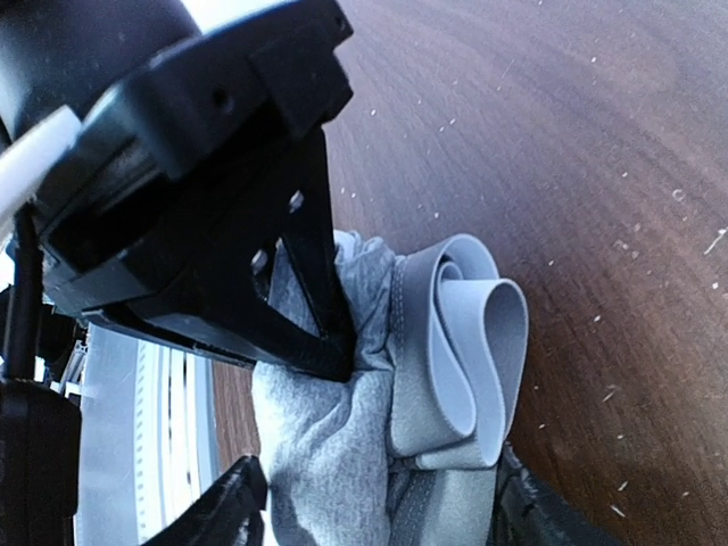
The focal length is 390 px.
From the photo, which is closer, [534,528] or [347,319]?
[534,528]

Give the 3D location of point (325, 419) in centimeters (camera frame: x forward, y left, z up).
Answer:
(10.1, 1.2, -4.1)

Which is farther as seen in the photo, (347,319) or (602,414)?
(347,319)

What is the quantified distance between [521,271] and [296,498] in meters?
0.093

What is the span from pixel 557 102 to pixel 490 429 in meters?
0.113

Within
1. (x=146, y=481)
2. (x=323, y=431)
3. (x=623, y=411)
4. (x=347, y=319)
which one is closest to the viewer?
(x=623, y=411)

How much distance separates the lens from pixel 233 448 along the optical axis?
17.9 cm

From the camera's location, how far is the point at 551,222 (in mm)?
110

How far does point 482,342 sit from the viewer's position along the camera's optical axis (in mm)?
93

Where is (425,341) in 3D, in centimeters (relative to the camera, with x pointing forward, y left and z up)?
(9.8, -1.4, -1.8)

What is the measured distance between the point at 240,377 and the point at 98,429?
0.385 meters

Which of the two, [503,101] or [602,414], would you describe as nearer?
[602,414]

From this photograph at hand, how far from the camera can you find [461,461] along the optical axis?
0.089 meters

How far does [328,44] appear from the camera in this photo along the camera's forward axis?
0.067 meters

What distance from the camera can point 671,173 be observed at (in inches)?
3.40

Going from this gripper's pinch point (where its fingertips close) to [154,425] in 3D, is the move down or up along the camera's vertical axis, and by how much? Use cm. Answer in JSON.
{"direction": "down", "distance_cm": 6.9}

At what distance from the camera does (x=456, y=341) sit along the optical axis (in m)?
0.097

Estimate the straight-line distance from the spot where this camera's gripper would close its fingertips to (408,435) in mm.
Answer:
15

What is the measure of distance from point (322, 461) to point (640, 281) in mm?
98

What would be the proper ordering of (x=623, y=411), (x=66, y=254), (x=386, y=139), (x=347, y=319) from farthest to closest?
(x=386, y=139), (x=347, y=319), (x=623, y=411), (x=66, y=254)

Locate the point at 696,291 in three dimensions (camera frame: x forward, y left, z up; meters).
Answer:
(0.074, -0.084, -0.005)

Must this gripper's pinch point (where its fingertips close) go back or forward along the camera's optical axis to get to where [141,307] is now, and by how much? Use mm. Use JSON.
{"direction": "back", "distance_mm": 29}

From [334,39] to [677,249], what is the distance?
0.326ft

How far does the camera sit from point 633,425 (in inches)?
2.96

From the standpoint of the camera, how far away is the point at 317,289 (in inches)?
4.34

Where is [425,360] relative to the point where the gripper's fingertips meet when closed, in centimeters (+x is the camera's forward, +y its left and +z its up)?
(0.3, -1.3, 3.2)

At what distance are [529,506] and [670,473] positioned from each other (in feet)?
0.128
